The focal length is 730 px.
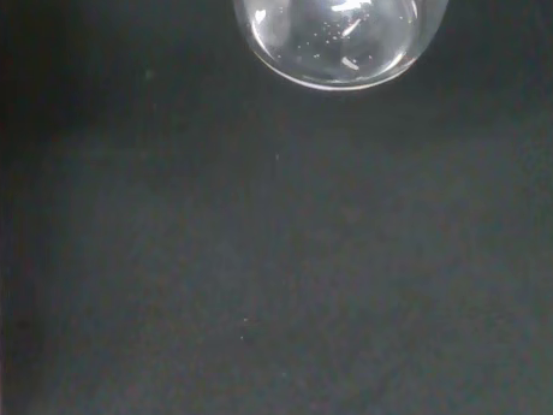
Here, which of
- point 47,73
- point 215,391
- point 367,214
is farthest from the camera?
point 47,73

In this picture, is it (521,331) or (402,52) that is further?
(402,52)

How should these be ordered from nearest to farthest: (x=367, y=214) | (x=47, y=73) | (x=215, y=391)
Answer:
1. (x=215, y=391)
2. (x=367, y=214)
3. (x=47, y=73)

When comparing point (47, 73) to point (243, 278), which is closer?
point (243, 278)

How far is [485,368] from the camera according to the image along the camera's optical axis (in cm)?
25.7

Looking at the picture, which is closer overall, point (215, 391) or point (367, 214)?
point (215, 391)

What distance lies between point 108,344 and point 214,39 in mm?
157

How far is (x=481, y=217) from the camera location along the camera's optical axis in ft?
0.958

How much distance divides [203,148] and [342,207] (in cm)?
6.5

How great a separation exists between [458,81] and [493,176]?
0.054 m

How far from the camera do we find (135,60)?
340mm

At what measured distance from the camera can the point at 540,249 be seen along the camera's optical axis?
0.284 m

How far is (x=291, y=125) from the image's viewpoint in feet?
1.045

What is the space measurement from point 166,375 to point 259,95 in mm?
133

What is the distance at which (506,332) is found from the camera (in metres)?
0.265

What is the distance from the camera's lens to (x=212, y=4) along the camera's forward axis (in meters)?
0.361

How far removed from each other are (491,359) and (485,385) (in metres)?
0.010

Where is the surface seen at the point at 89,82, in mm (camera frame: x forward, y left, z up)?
(333, 84, 57)

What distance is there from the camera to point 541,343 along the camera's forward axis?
263mm

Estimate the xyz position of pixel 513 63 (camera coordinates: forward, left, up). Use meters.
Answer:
(0.338, -0.109, 0.067)

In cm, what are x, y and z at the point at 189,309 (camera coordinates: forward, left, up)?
(27.1, 3.2, -3.8)

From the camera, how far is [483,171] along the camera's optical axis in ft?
0.998

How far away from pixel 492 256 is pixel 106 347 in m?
0.148
